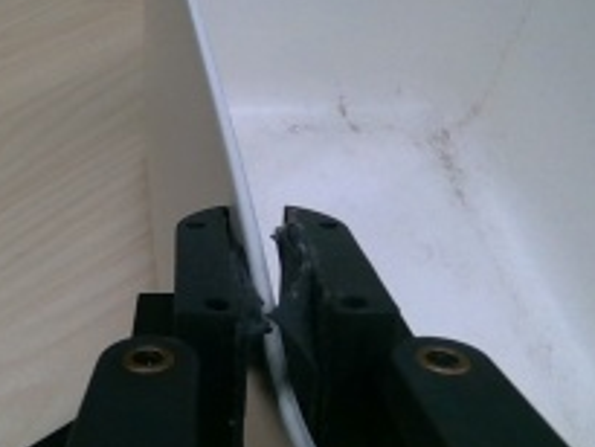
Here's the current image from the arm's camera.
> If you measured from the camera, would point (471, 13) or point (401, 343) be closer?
Looks like point (401, 343).
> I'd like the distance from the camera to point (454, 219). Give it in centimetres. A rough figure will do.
About 30 centimetres.
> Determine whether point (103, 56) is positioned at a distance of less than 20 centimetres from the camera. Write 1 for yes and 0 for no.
0
